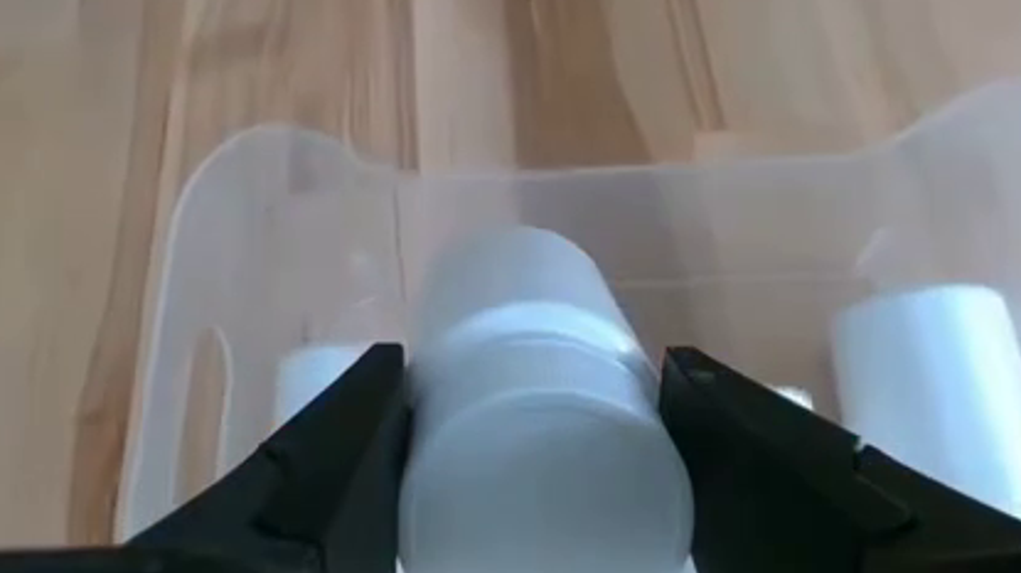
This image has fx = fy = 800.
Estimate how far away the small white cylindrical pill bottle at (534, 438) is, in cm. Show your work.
True size ≈ 2.9 cm
Endpoints: (412, 438), (670, 438)
Size in the image = 670 − 412 = 258 px
Distance from the camera = focal length × true size ÷ size in the image = 800 × 2.9 ÷ 258 = 9.0 cm
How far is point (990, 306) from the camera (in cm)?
18.2
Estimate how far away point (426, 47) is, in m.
0.283
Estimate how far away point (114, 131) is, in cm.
28.0
